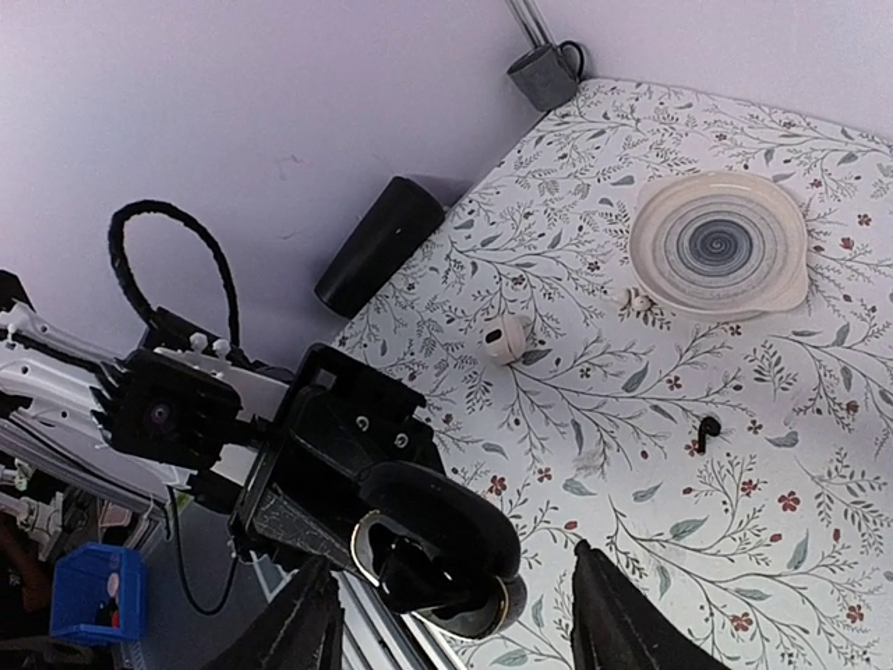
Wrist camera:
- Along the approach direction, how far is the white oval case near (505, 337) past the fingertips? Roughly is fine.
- 14 inches
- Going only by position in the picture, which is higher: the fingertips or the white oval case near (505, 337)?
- The white oval case near (505, 337)
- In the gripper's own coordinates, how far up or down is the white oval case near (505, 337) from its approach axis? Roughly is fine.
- Down by 5 inches
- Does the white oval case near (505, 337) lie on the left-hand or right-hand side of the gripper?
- Right
